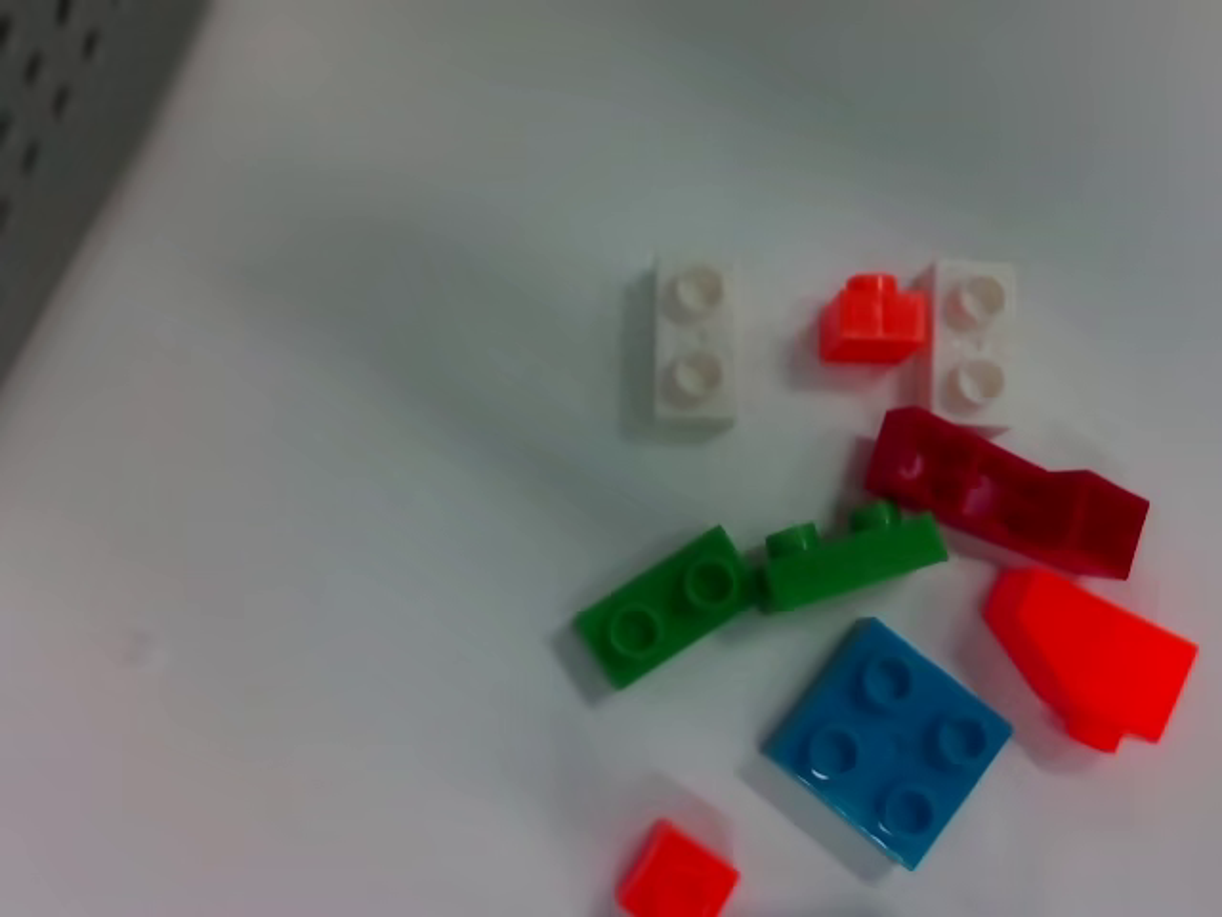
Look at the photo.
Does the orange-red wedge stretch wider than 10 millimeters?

yes

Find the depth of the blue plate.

201 millimeters

